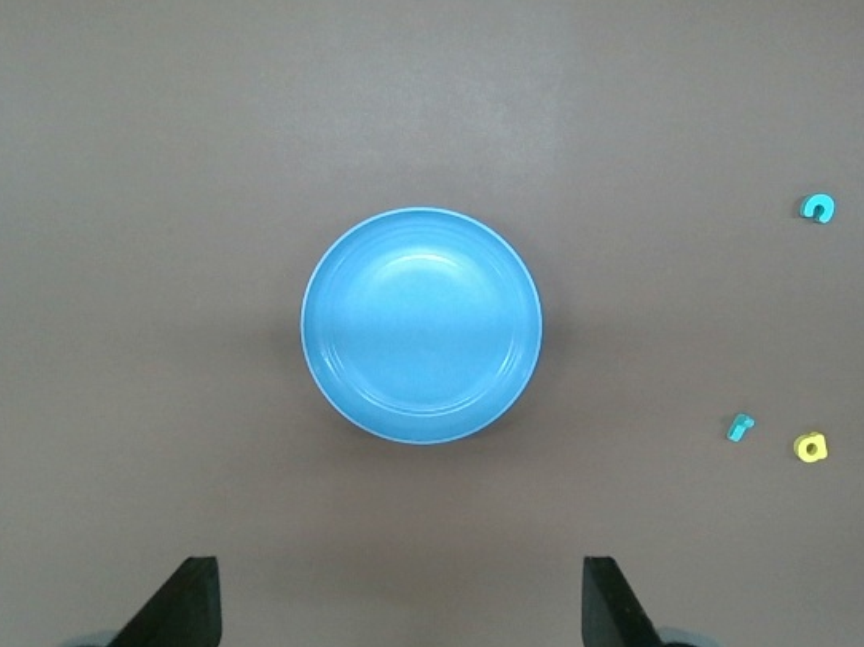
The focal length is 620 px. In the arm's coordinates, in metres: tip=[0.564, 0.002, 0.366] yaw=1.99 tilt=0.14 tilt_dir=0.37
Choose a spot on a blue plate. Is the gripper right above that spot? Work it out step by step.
Blue plate: pixel (423, 324)
Where the gripper would land: (432, 310)
Gap right in the image ~ -0.008 m
Gap up in the image ~ -0.012 m
Image right, in the arm's axes = (cos(yaw), sin(yaw)) = (cos(1.99), sin(1.99)) = (-0.407, 0.913)
Image up, in the arm's axes = (-sin(yaw), cos(yaw)) = (-0.913, -0.407)
Move = gap right * image right + gap up * image up = -0.008 * (-0.407, 0.913) + (-0.012) * (-0.913, -0.407) = (0.014, -0.002) m
Goal = tip + move = (0.564, 0.002) + (0.014, -0.002) = (0.578, 0.000) m
Length of the move = sqrt(0.014**2 + (-0.002)**2) = 0.014 m
Lined up (within 0.02 m)? 0.014 < 0.02, so yes
